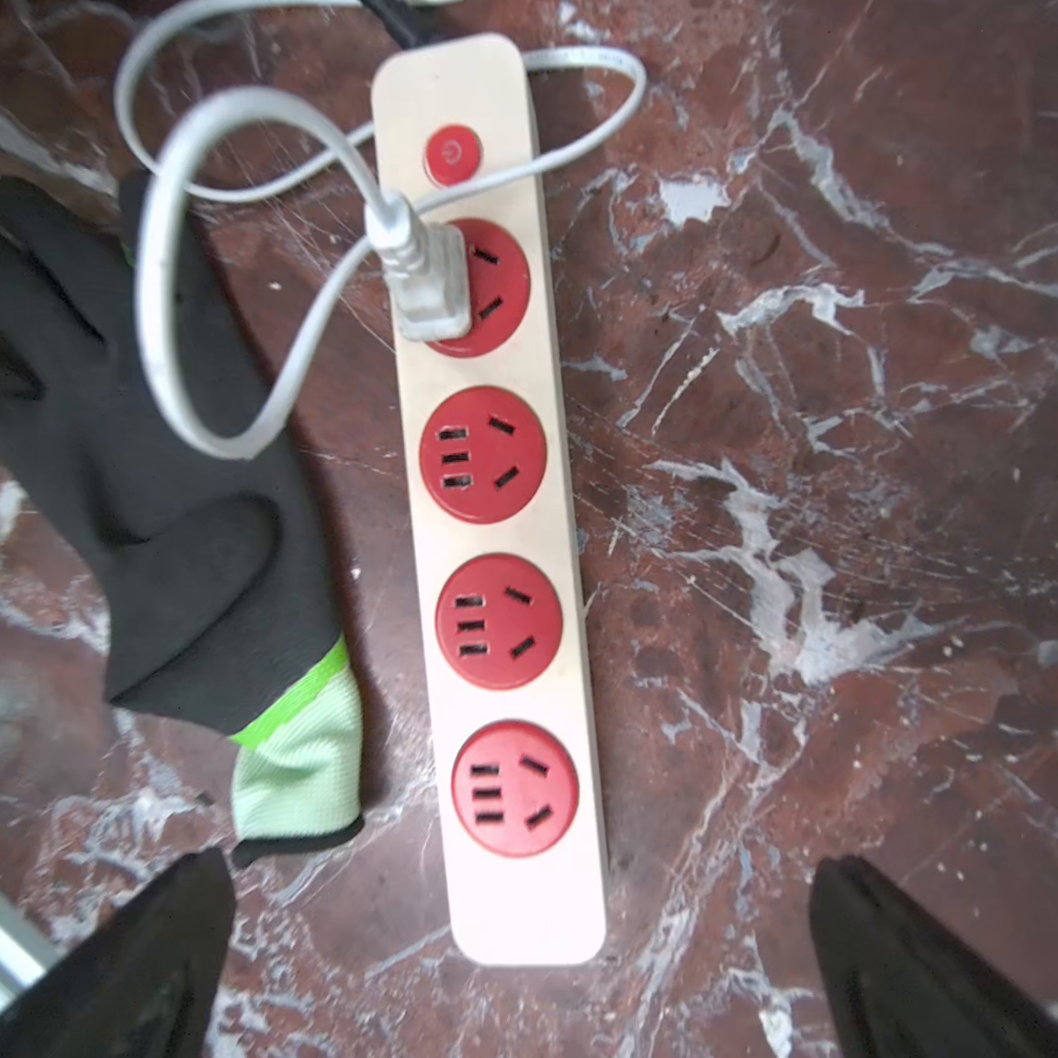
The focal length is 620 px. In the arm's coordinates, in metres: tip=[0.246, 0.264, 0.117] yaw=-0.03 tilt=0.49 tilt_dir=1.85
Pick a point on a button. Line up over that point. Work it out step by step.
Button: at (451, 156)
Going straight down, the gripper lands at: (566, 717)
Gap right in the image ≈ -0.033 m
Gap up in the image ≈ 0.149 m
Image right, in the arm's axes = (cos(yaw), sin(yaw)) = (cos(-0.03), sin(-0.03)) = (1.000, -0.030)
Image up, in the arm's axes = (-sin(yaw), cos(yaw)) = (0.030, 1.000)
Move = gap right · image right + gap up · image up = -0.033 · (1.000, -0.030) + 0.149 · (0.030, 1.000) = (-0.029, 0.150) m
New position = tip + move = (0.246, 0.264) + (-0.029, 0.150) = (0.217, 0.414) m
Distance to move = √((-0.029)² + 0.150²) = 0.153 m
Lined up before moving (within 0.02 m)? 0.153 ≥ 0.02, so no
